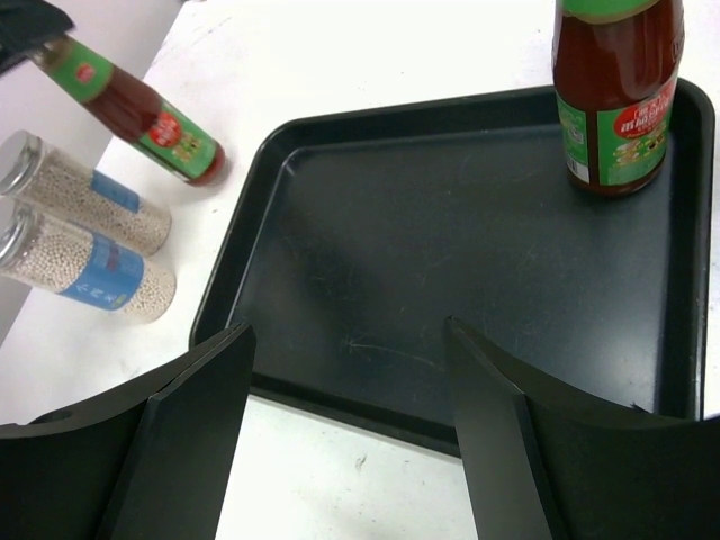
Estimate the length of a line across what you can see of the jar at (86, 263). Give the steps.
Real size ≈ 5.9 cm
Edge pixels: (74, 298), (98, 233)
Size in the image = √((98 - 74)² + (298 - 233)²) = 69 px
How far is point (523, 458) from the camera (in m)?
0.077
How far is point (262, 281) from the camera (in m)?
0.381
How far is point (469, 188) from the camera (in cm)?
31.8
